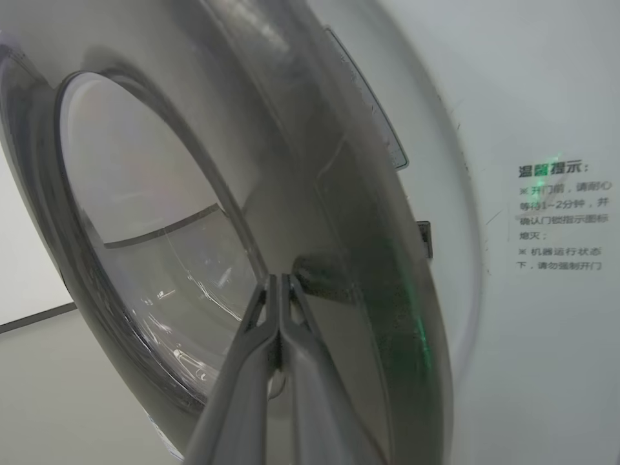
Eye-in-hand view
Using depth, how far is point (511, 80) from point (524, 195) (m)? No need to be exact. About 0.04 meters, straight-line.
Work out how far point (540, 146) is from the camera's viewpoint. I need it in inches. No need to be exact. The depth is 5 inches.
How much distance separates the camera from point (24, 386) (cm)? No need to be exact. Around 91 centimeters.
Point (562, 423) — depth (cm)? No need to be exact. I'd say 16 centimeters.
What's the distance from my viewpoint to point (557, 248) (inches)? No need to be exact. It's 5 inches away.
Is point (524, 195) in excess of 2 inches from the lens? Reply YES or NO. YES
